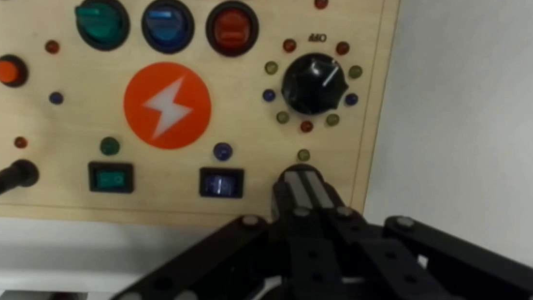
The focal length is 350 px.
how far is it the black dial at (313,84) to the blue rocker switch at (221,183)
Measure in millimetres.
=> approximately 61 mm
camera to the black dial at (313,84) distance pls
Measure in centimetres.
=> approximately 14 cm
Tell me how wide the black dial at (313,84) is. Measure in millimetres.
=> approximately 26 mm
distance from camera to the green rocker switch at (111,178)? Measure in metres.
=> approximately 0.17 m
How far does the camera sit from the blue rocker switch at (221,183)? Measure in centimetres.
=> approximately 17 cm
